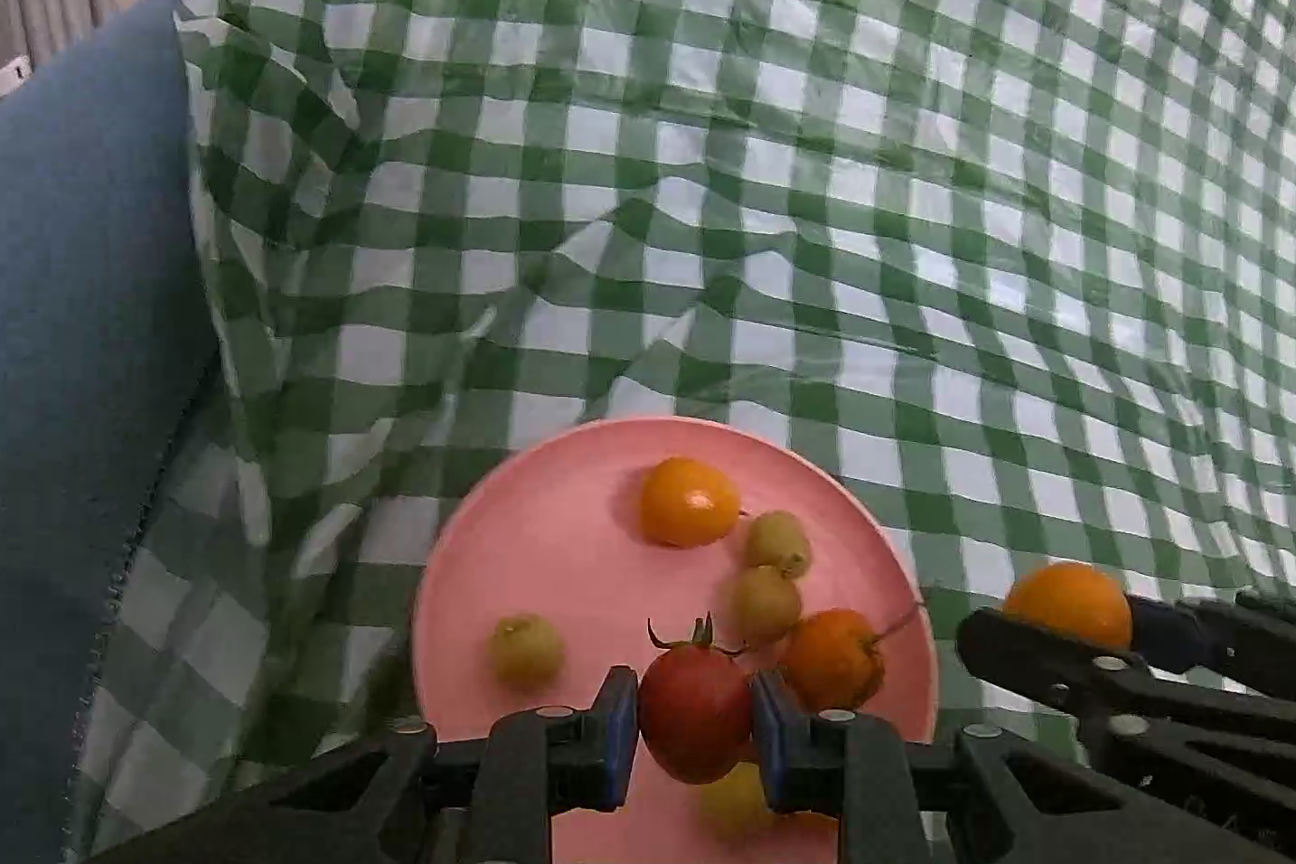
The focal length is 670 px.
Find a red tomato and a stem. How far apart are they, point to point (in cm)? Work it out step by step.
Red tomato: pixel (696, 709), depth ≈ 13.0 cm
Stem: pixel (899, 623), depth ≈ 26.9 cm
Difference across the image ≈ 8.5 cm
Depth difference = 26.9 - 13.0 = 13.9 cm
Distance = sqrt(difference across the image^2 + depth difference^2) = sqrt(8.5^2 + 13.9^2) = 16.3 cm
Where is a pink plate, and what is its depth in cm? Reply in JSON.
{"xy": [536, 568], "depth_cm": 25.7}
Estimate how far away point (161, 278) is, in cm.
18.3
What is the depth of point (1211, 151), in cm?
41.9
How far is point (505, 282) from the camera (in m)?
0.331
